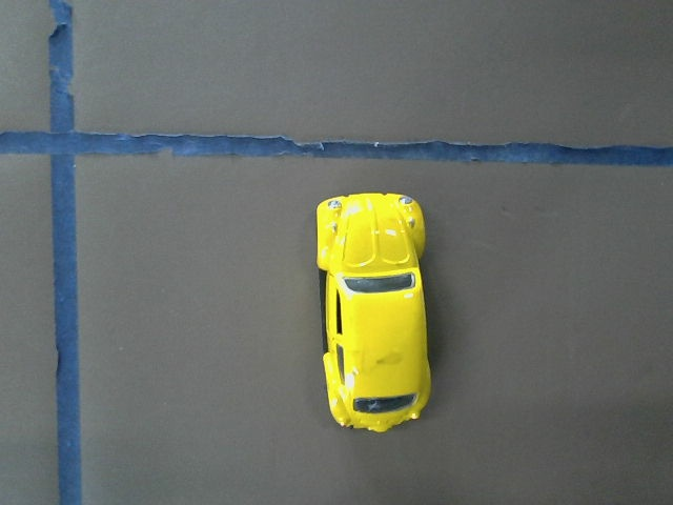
Give the depth of pixel (626,63) relative to the camera. I need it in cm.
About 23.8 centimetres

What's the range from the camera to pixel (549,118), in cm?
About 23.5 centimetres

What depth does the camera see pixel (246,299) at, in cm?
About 22.6 centimetres

Using depth, how far is pixel (66,466) from pixel (106,91), in cm?
About 17.0 centimetres

How far does pixel (555,176) lie from the point of view of this shot, in cm?
About 23.7 centimetres

Depth reading at pixel (106,91), in cm?
About 21.6 centimetres

depth from camera for pixel (159,285)
I need it in cm.
About 22.2 centimetres

Checking: how far is pixel (66,466) from my camera right now, in cm?
About 22.2 centimetres

